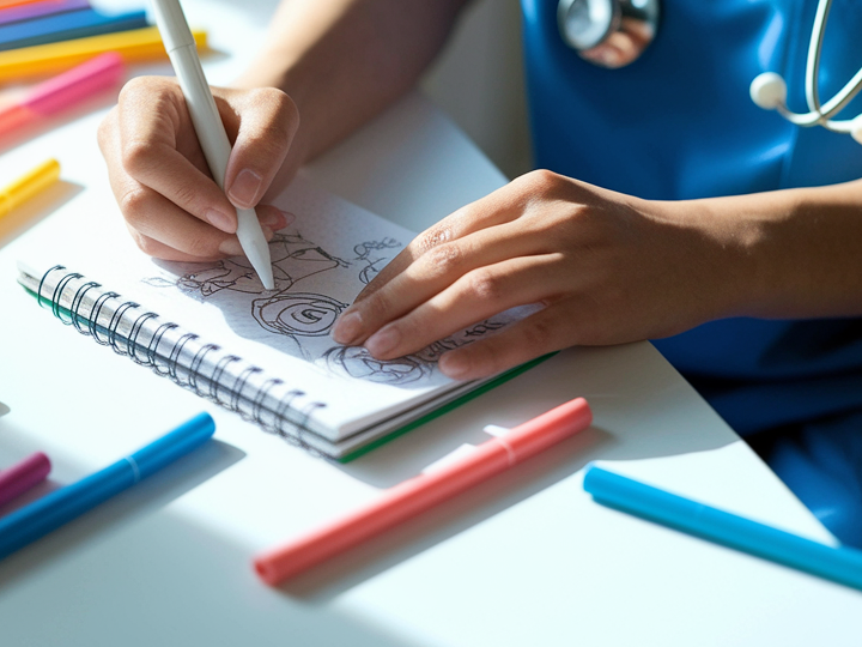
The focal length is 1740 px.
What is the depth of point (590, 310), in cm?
62.7
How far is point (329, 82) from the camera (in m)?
0.79
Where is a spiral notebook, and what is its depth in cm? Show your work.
Location: (253, 321)
Edge pixels: (23, 262), (505, 378)
Apparent size = sqrt((505 - 23)**2 + (378 - 262)**2) = 496 px
Actual size ~ 18.0 cm
Distance = focal length * actual size / apparent size = 1740 * 18.0 / 496 = 63.1 cm
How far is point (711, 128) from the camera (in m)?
0.83
